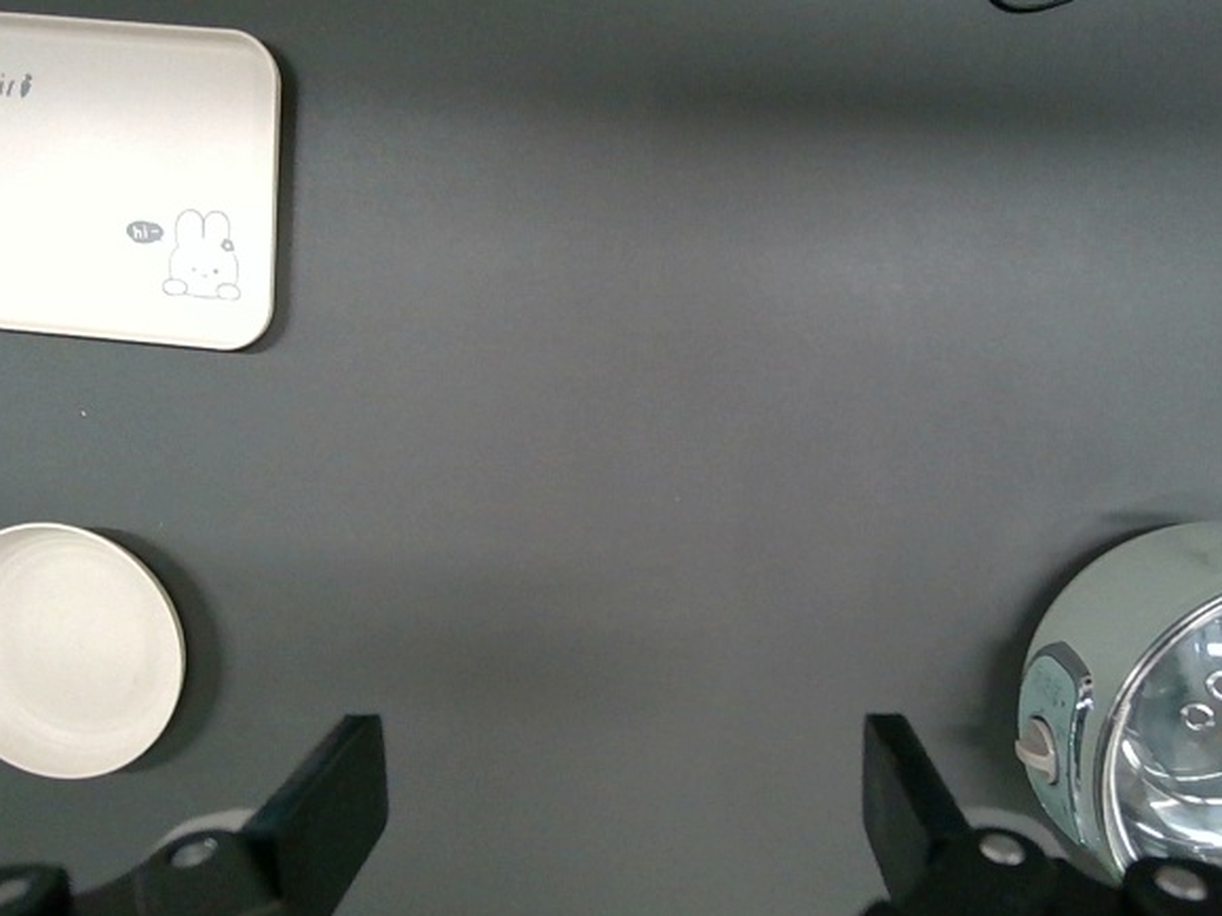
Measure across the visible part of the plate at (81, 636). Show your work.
Actual span ≈ 19.4 cm
Edge pixels: (83, 530), (83, 777)
Apparent span = 777 - 530 = 247 px
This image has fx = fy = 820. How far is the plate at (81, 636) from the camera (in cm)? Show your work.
Depth = focal length × actual span / apparent span = 820 × 19.4 / 247 = 64.4 cm
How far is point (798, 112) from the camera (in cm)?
55.1
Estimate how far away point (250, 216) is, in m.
0.583
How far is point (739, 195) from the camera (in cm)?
56.1
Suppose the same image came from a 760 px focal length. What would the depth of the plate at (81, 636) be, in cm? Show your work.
Depth = focal length × actual span / apparent span = 760 × 19.4 / 247 = 59.7 cm
